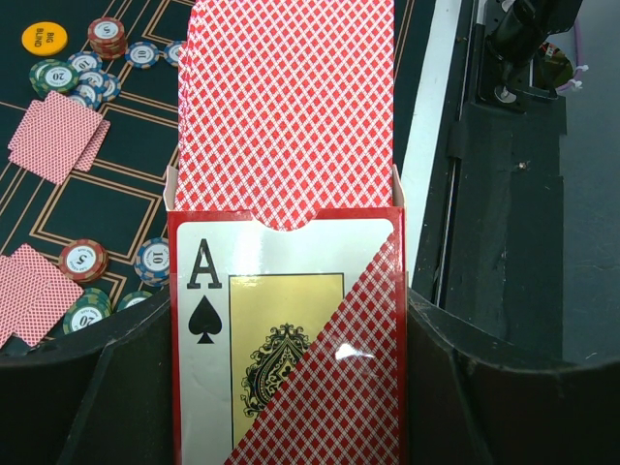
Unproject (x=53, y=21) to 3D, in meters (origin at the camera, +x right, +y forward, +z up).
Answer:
(-0.312, 0.462, 0.263)

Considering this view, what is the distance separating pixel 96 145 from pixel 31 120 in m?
0.076

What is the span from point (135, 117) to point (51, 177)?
109 millimetres

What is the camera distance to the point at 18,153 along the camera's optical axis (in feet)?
1.310

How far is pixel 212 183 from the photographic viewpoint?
107 millimetres

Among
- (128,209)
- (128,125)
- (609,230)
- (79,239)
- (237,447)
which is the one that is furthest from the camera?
(609,230)

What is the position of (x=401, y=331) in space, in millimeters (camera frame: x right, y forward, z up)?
(25, 102, -25)

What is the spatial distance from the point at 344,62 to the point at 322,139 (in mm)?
28

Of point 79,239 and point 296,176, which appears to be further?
point 79,239

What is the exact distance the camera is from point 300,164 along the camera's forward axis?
0.110 m

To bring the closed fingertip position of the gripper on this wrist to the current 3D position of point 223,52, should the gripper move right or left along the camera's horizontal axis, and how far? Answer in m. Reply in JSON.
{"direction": "left", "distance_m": 0.022}

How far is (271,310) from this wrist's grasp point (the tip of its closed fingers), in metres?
0.047

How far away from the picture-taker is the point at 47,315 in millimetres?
344

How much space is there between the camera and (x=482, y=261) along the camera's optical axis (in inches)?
16.71

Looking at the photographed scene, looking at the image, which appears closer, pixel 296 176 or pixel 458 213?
pixel 296 176

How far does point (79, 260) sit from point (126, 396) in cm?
36.8

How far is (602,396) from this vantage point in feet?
0.103

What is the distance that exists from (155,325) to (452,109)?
50.1 cm

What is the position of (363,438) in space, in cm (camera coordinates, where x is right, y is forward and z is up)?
(1.0, 6.6, -3.5)

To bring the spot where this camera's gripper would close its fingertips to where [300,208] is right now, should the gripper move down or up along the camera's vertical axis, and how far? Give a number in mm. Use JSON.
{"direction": "up", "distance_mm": 25}

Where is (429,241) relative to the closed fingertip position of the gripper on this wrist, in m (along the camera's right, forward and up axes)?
(0.142, 0.280, 0.012)

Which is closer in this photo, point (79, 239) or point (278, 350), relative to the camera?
point (278, 350)

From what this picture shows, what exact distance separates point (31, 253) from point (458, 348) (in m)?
0.418

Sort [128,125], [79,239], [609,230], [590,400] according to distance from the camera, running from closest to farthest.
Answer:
[590,400]
[79,239]
[128,125]
[609,230]

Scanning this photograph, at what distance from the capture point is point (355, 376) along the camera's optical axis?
65 mm

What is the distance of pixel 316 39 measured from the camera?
0.121 m

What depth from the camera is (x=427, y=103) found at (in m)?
0.489
